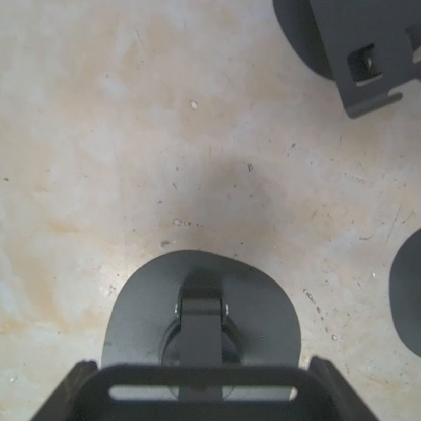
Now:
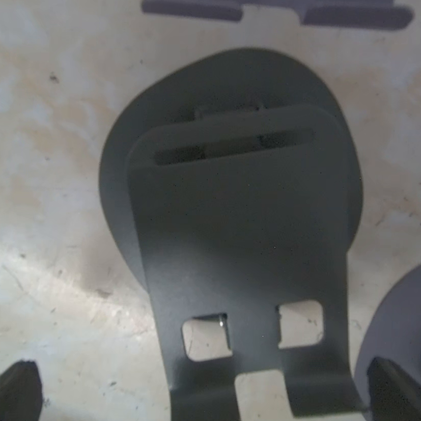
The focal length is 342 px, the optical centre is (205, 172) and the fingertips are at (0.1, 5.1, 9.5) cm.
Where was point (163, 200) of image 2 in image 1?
out of view
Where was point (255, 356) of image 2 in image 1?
[397, 71]
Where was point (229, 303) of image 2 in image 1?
[373, 33]
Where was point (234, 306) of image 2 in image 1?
[378, 34]
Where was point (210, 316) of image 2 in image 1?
[363, 48]
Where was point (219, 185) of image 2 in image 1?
out of view
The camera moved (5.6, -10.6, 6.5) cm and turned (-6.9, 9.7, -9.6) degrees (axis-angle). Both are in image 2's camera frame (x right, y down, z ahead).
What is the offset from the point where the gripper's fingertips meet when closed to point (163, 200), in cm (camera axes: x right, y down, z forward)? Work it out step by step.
In image 1: out of view, so can't triangulate
Depth ~ 9.3 cm
Right of the camera = (x - centre x) * depth / focal length = (163 - 205) * 9.3 / 342 = -1.1 cm
Down from the camera = (y - centre y) * depth / focal length = (200 - 172) * 9.3 / 342 = 0.8 cm
From the fingertips = (right, down, depth) - fingertips = (-1.1, 0.8, 9.3) - (0.1, 5.1, 9.5) = (-1.2, -4.3, -0.2) cm
Between the fingers? no
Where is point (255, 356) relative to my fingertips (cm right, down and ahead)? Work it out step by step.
In image 1: (397, 71)
Lens distortion: small
With the camera's turn undone = (397, 71) rotated by (6.9, -9.7, 9.6) degrees = (349, 63)
Shift in y = 63 - 356 = -293 px
Pixels from centre = 63 - 172 = -109 px
Depth = (focal length * move down - pixels from centre * move ahead) / shift = (342 * (-10.6) - (-109) * 6.5) / (-293) = (-3625.2 - (-708.5)) / (-293) = -2916.7 / (-293) = 10.0 cm
Right of the camera ~ 1.5 cm
Down from the camera ~ 5.0 cm
From the fingertips = (right, down, depth) - fingertips = (1.5, 5.0, 10.0) - (0.1, 5.1, 9.5) = (1.4, -0.1, 0.5) cm
Between the fingers? yes
